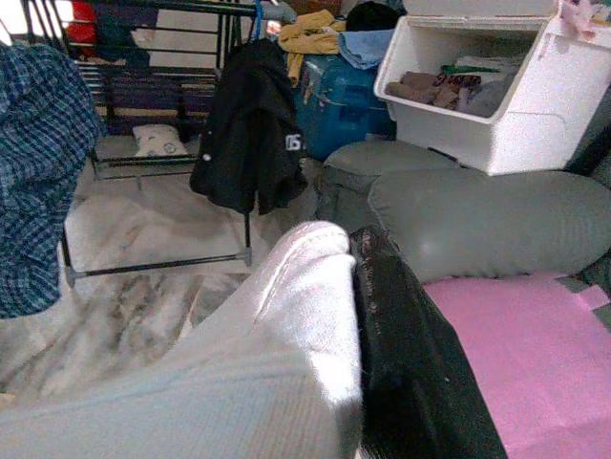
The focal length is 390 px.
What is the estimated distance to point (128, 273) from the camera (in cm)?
117.3

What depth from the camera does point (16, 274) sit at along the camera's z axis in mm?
633

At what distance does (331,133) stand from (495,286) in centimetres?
53.0

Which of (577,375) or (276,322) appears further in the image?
(577,375)

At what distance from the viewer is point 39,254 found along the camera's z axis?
665mm

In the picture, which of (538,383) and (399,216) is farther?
(399,216)

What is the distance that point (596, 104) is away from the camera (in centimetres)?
82.4

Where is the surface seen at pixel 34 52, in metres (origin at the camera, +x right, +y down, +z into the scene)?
(-0.419, -0.273, 0.598)

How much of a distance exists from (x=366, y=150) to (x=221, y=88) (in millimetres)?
357

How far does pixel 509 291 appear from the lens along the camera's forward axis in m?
0.689

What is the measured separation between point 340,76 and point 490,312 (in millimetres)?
624

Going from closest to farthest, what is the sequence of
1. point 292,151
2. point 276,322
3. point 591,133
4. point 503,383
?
point 276,322 < point 503,383 < point 292,151 < point 591,133

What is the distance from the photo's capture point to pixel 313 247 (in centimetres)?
8.7

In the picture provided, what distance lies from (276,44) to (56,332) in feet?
2.900

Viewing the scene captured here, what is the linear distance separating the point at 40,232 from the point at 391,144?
741 mm

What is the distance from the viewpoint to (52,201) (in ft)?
2.206

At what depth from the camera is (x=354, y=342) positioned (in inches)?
2.45

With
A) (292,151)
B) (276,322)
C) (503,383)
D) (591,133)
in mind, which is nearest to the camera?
(276,322)

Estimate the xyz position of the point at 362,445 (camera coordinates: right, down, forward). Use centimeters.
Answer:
(0.9, 3.5, 6.2)

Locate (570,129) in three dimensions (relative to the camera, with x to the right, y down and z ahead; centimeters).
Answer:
(57.6, -21.3, 83.1)

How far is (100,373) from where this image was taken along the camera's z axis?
3.004 feet

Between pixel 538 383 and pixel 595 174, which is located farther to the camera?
pixel 595 174

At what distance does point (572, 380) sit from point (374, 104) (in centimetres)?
70.1
